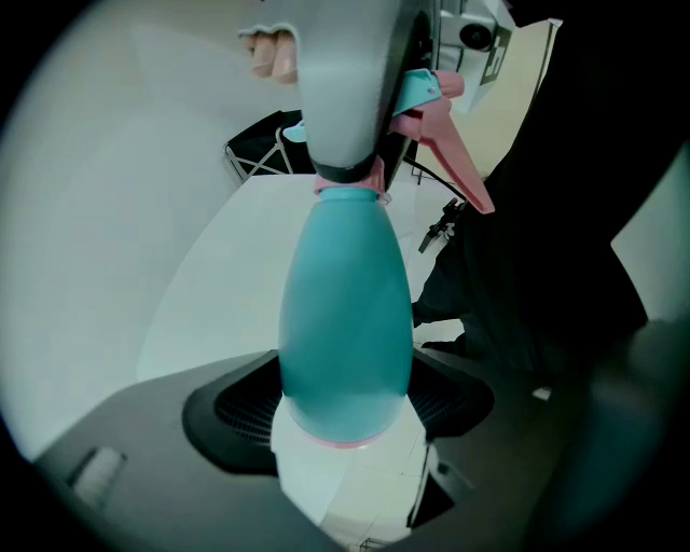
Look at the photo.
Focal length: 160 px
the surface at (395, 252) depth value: 6.5 cm.
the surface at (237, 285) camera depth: 30.6 cm.
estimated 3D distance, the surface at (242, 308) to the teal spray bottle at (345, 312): 30.3 cm.
